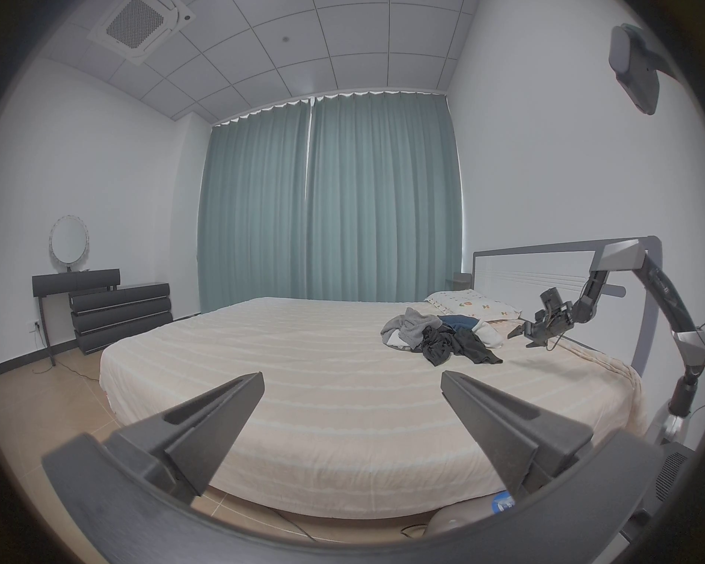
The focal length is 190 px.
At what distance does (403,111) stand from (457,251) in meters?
1.750

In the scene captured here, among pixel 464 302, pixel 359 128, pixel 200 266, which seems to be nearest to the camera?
pixel 464 302

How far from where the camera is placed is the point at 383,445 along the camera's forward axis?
293 mm

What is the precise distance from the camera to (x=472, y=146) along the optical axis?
1.396 metres

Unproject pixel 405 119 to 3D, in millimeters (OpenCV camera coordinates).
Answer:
(614, -1873, 1763)

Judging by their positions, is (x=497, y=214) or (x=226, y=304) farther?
(x=226, y=304)

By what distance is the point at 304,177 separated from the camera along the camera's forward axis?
1.957 metres

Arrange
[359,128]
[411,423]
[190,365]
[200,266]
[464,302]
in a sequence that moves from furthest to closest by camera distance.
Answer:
[200,266] > [359,128] > [464,302] > [190,365] > [411,423]

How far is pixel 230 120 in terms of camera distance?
198.4cm

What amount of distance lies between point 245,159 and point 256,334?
7.785 feet

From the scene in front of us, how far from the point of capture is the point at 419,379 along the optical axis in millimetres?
509

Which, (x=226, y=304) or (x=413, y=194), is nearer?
(x=413, y=194)

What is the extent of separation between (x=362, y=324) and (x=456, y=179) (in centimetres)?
186.3

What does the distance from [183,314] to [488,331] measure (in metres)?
3.096

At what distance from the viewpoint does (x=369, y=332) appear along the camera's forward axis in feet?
2.990

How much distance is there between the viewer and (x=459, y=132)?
62.09 inches

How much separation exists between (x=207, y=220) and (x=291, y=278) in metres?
1.509

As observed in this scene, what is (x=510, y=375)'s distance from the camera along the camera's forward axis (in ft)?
1.492

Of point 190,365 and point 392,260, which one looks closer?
point 190,365

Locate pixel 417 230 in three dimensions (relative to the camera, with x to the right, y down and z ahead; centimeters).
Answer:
(66.6, -52.8, 189.0)

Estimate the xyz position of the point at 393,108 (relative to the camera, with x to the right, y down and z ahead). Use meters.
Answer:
(0.485, -2.048, 1.759)

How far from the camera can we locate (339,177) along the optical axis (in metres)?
1.914

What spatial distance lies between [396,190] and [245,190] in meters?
1.793
